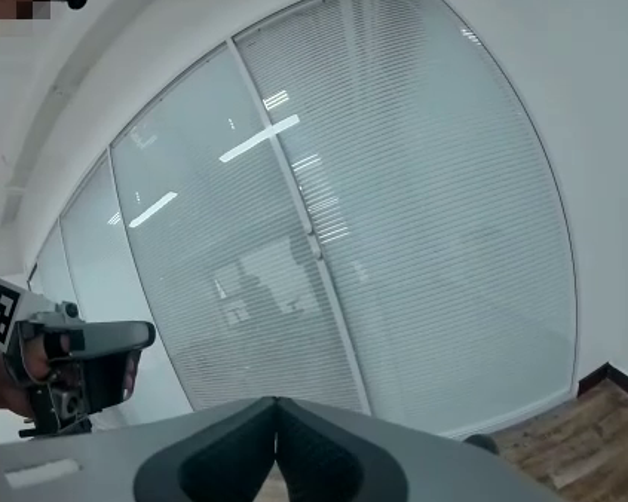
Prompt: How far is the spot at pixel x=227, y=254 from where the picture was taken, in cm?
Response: 109.1

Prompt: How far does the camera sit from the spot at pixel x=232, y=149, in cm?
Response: 106.8

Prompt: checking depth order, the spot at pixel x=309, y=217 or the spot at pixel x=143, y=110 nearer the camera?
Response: spot at pixel x=309, y=217

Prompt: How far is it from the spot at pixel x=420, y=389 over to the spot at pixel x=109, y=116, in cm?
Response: 281.3

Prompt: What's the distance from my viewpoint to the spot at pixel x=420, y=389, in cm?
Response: 89.4

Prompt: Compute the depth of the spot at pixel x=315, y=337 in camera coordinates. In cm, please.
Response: 100.3

